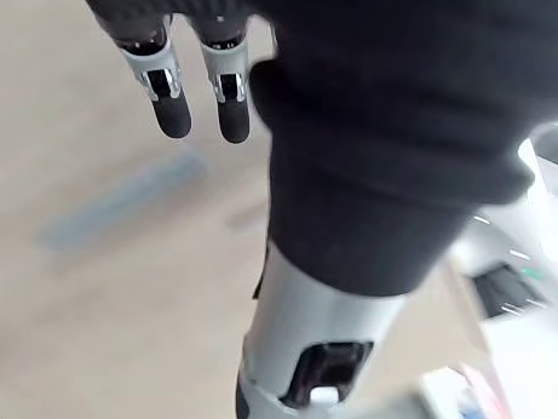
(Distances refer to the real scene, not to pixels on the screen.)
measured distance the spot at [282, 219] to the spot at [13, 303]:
0.604 metres
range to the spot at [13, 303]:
0.544 metres
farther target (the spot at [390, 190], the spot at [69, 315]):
the spot at [69, 315]
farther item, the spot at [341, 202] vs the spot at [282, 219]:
the spot at [282, 219]
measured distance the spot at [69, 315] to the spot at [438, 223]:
0.600 metres
